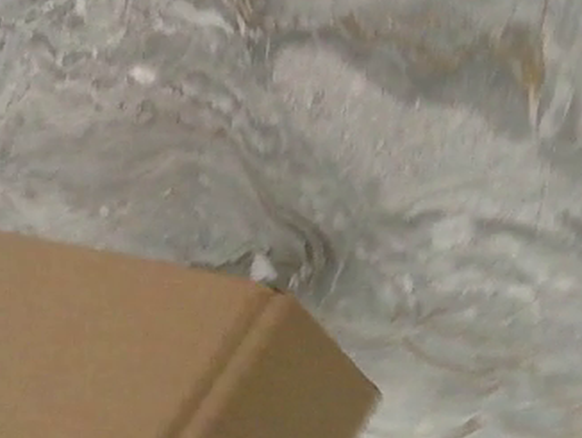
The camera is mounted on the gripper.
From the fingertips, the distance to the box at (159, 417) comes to 89 mm.
